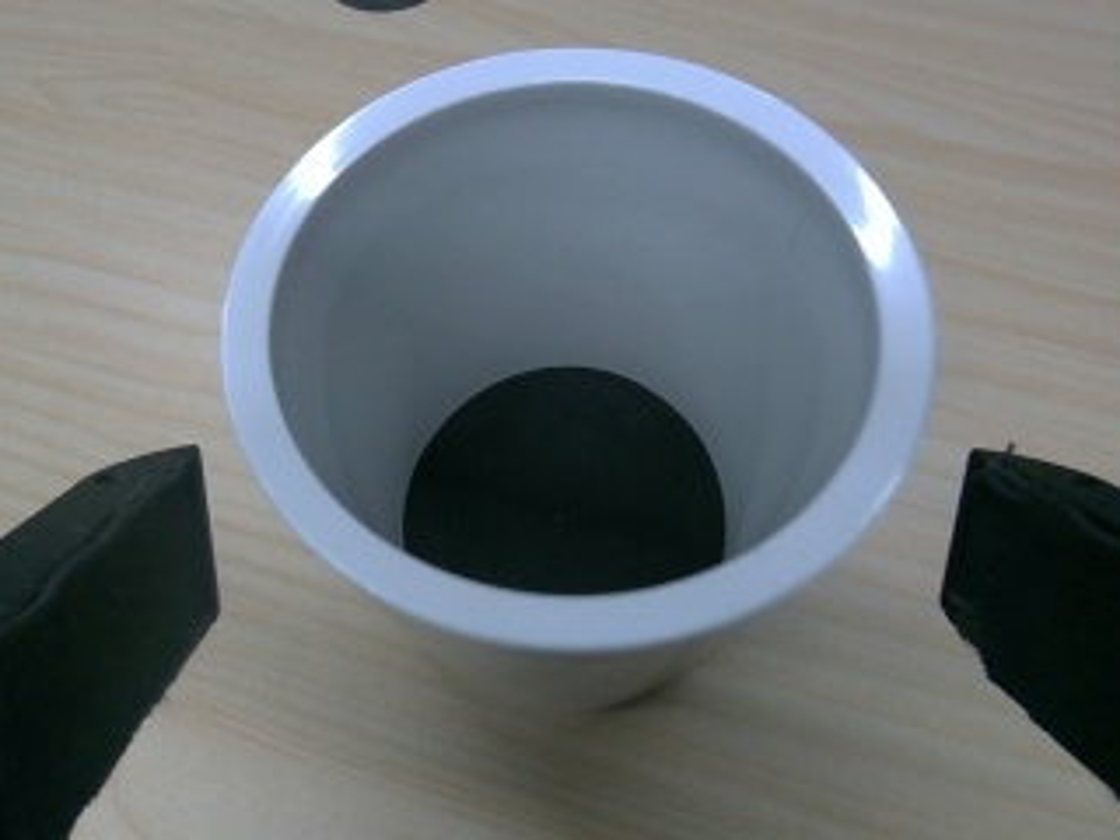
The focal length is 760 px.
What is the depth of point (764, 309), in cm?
13.4
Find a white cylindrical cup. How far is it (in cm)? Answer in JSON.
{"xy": [579, 208], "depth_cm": 13.9}
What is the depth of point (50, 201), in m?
0.236
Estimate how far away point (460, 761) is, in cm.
16.1
